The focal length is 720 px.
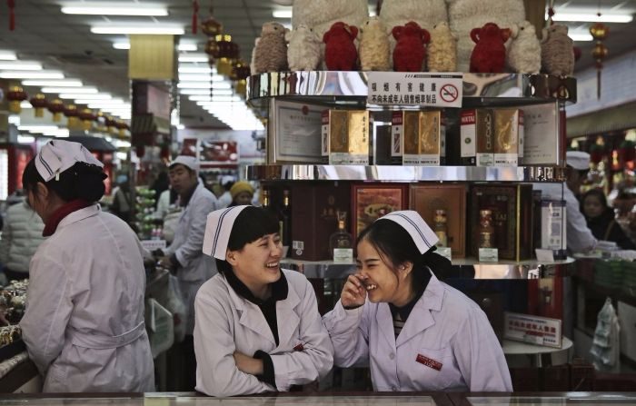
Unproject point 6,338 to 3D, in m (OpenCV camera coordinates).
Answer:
(-1.20, 0.52, 2.79)

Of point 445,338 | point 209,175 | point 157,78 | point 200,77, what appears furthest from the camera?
point 209,175

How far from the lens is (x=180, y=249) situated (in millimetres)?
5984

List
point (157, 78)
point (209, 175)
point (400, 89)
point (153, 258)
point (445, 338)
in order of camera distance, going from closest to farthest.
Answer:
1. point (445, 338)
2. point (400, 89)
3. point (153, 258)
4. point (157, 78)
5. point (209, 175)

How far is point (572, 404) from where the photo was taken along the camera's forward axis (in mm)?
2002

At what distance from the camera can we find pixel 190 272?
6137 mm

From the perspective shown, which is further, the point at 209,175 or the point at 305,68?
the point at 209,175

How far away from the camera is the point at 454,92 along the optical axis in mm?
3521

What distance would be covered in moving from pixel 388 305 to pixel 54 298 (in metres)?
1.28

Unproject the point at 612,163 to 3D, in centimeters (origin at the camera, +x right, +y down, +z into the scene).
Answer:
(481, -65, 1183)

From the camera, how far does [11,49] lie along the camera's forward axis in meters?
12.5

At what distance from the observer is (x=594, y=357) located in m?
5.45

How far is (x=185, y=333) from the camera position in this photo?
6117mm

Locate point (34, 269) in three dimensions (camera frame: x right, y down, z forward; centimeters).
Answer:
(-111, 26, 282)

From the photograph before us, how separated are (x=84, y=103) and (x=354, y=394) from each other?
19.7 m

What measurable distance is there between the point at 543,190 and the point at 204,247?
8.18 feet

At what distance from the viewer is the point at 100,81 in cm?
1659

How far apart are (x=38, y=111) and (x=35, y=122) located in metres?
12.4

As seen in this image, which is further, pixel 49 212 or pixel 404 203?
pixel 404 203

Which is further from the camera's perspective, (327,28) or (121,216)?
(121,216)

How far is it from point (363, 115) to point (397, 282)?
1346 millimetres

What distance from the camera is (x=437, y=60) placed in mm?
3584

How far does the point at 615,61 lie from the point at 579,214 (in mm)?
7904
